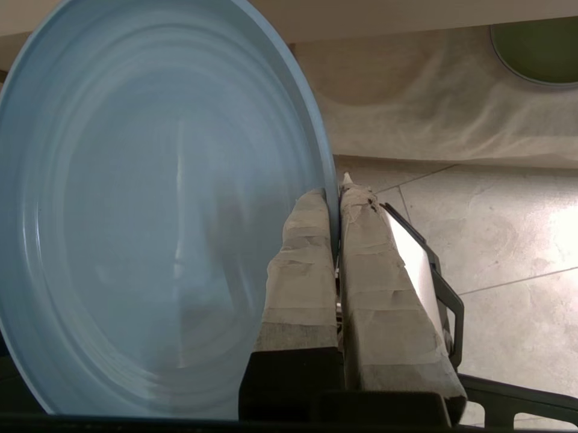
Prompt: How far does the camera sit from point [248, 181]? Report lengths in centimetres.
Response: 17.1 centimetres

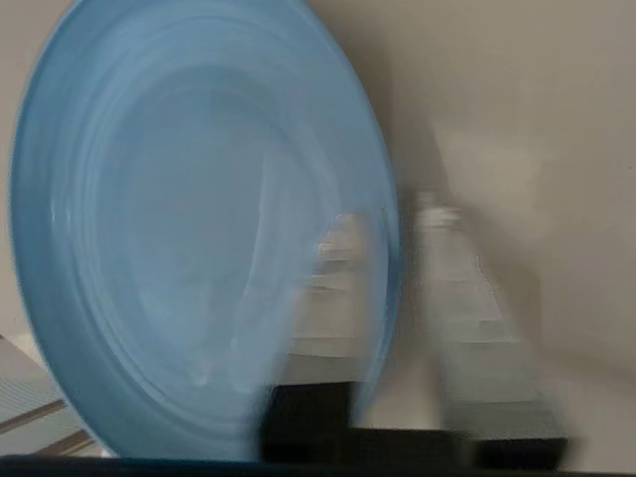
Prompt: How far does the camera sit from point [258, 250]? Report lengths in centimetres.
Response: 17.7 centimetres

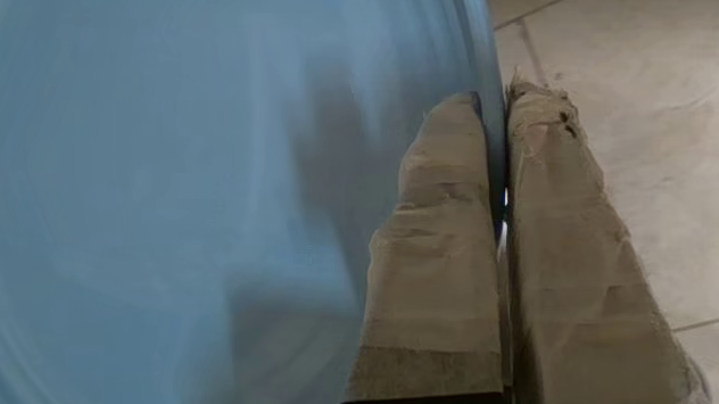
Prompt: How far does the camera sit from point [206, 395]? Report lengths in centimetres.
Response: 20.7 centimetres

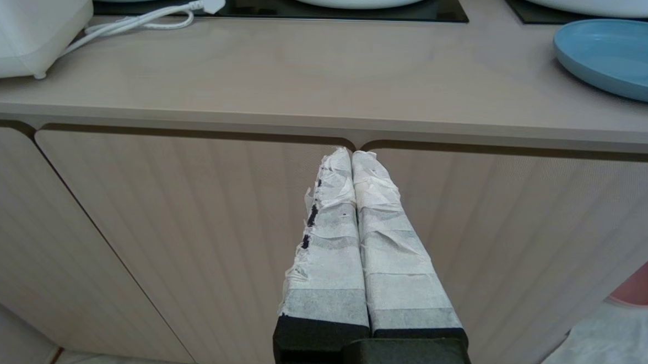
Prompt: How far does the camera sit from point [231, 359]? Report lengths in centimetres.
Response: 99.1 centimetres

